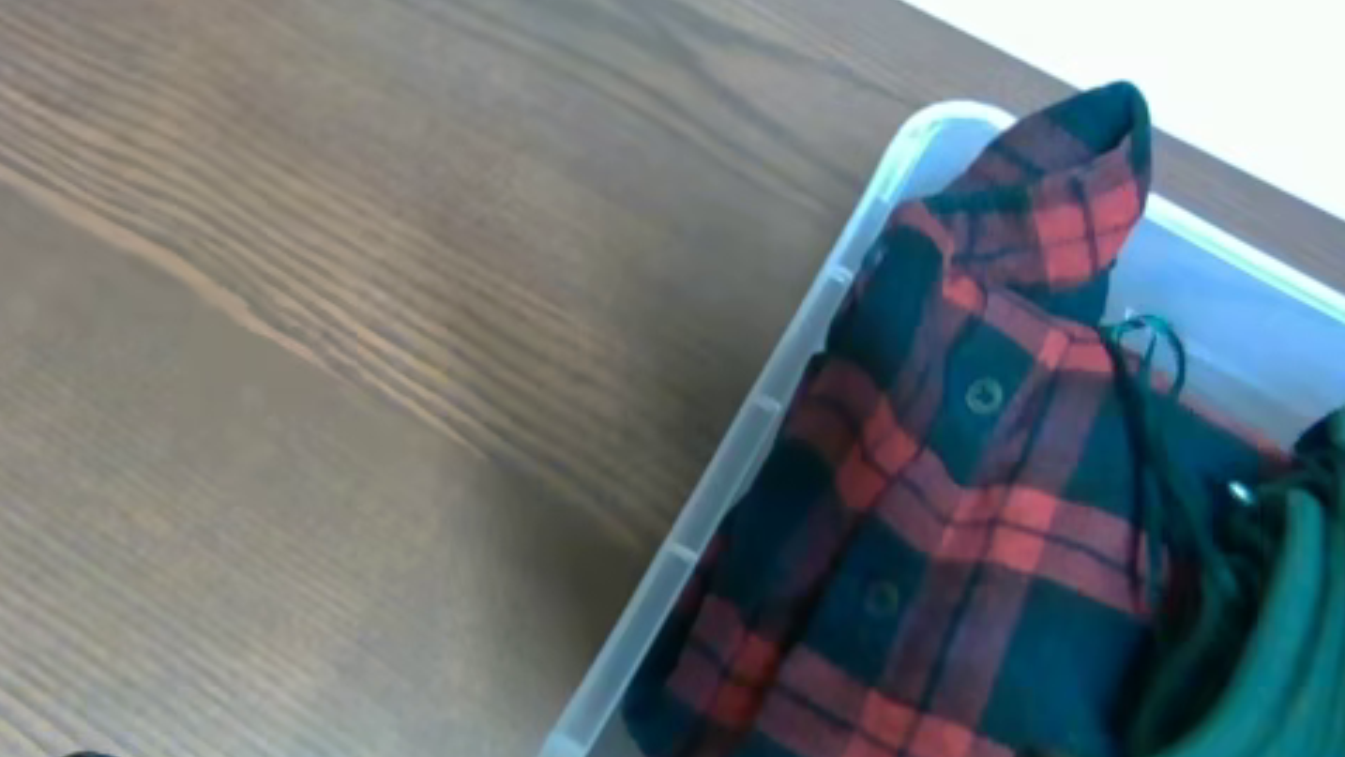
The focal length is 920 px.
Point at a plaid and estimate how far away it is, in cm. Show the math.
Location: (904, 637)
Endpoints: (804, 383), (1144, 571)
Span in pixels = √((1144 − 804)² + (571 − 383)²) = 389 px
True span ≈ 11.1 cm
Depth = focal length × true span / span in pixels = 920 × 11.1 / 389 = 26.3 cm
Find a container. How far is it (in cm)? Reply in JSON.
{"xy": [1298, 350], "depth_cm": 29.3}
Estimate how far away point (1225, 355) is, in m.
0.306
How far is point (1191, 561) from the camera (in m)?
0.253
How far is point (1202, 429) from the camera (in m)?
0.272
